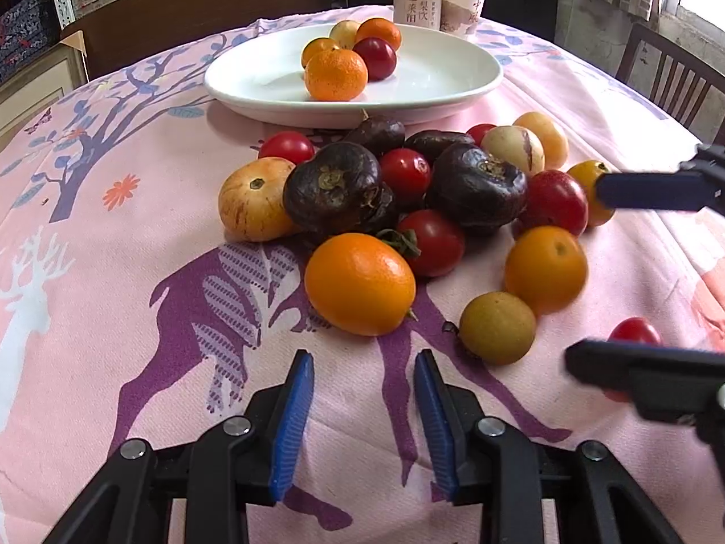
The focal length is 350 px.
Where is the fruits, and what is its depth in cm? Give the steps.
Pixel: (414, 218)
Edge pixels: (413, 211), (450, 272)
Span in the image = √((450 - 413)² + (272 - 211)²) = 71 px
Real span ≈ 2.9 cm
Depth = focal length · real span / span in the image = 350 · 2.9 / 71 = 14.3 cm
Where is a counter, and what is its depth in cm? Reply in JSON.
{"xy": [84, 299], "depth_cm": 14.4}
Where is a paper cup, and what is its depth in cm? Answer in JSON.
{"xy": [461, 8], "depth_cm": 36.2}
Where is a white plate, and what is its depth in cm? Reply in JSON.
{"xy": [255, 77], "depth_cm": 27.9}
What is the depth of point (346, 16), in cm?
47.1
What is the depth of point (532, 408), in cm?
11.6
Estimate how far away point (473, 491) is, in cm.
6.4
